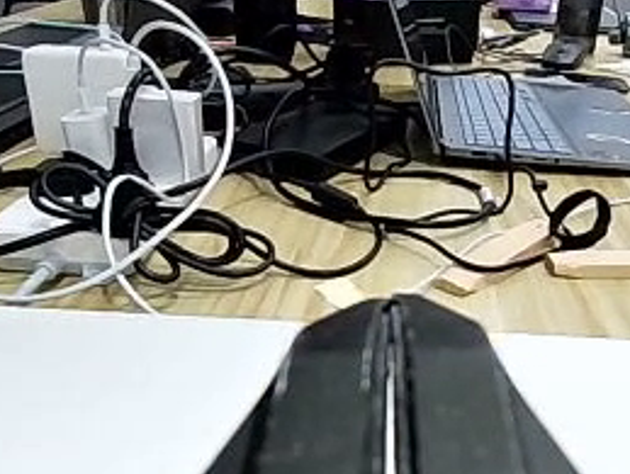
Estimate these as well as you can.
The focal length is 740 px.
Question: For this image, determine the depth of point (117, 156).
A. 11.2 inches
B. 19.9 inches
Answer: B

Question: Quick one: depth of point (13, 190)?
A. 11.7 inches
B. 22.1 inches
Answer: B

Question: what's the real distance point (606, 168) to point (207, 326)
A. 26.4 inches
B. 16.7 inches
Answer: B

Question: Tell me the distance from the camera to point (42, 200).
A. 17.7 inches
B. 10.9 inches
Answer: A

Question: Length of the straight line joining point (117, 156) and point (173, 305)?
A. 5.0 inches
B. 1.1 inches
C. 2.4 inches
D. 0.5 inches
Answer: A

Question: How far is point (207, 326) from me, looking through this camera?
A. 30.0 inches
B. 58.0 inches
C. 15.5 inches
D. 112.3 inches
Answer: C

